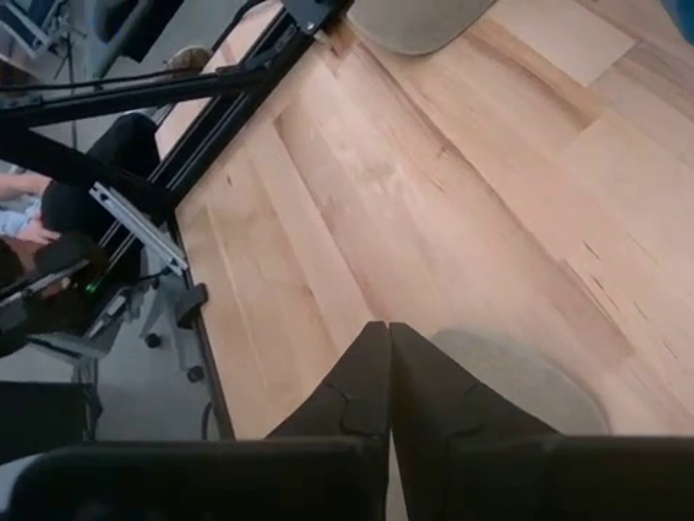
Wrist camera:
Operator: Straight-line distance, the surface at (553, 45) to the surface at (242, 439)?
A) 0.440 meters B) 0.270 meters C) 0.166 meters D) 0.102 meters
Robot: A
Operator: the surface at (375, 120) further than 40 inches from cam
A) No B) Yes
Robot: A
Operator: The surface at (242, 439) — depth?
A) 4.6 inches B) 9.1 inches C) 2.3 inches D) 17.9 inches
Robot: D
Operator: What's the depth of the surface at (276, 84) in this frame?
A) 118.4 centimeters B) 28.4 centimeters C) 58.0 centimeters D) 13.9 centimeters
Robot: C
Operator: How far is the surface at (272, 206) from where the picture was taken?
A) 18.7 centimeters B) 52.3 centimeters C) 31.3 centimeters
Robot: B
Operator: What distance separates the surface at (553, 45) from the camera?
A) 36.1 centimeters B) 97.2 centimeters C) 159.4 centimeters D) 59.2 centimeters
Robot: A
